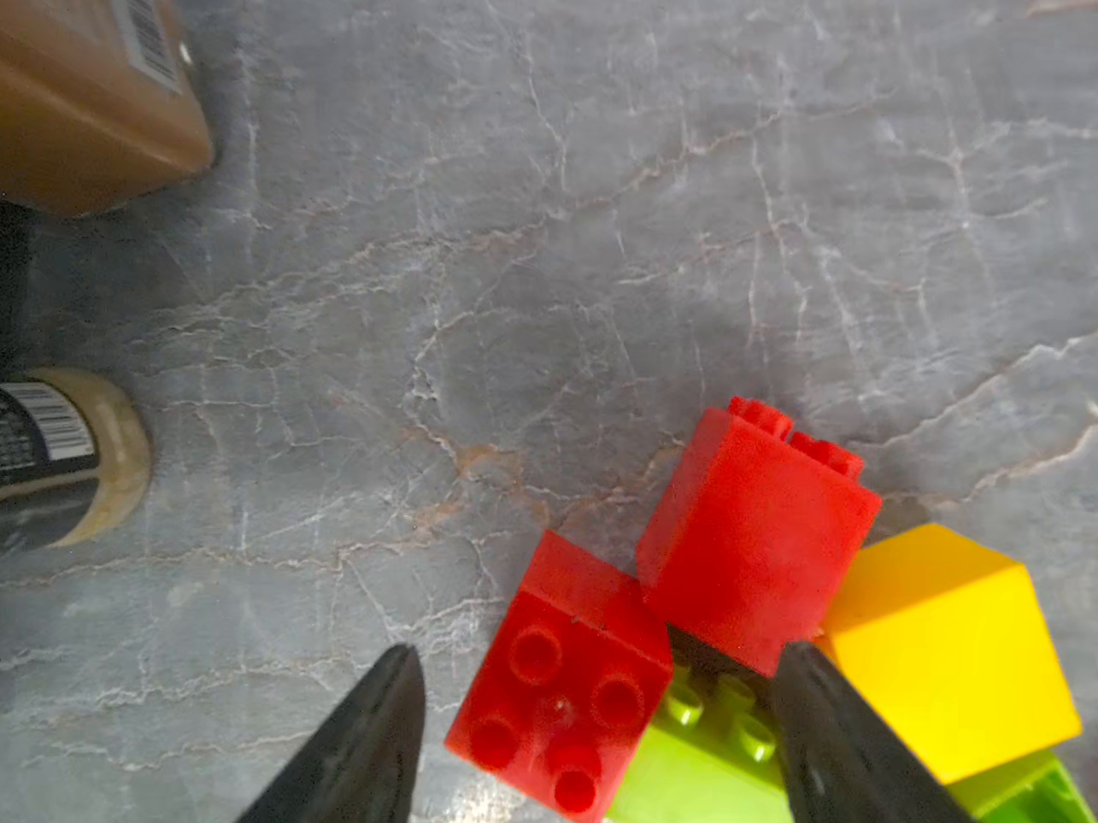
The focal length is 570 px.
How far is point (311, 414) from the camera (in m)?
0.144
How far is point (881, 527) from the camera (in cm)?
13.8
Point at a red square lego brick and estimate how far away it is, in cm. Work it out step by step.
Location: (571, 682)
Edge pixels: (493, 642), (649, 719)
Size in the image = sqrt((649 - 493)^2 + (719 - 642)^2) = 174 px
True size ≈ 3.0 cm
Distance = focal length * true size / size in the image = 570 * 3.0 / 174 = 9.8 cm
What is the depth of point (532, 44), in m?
0.142
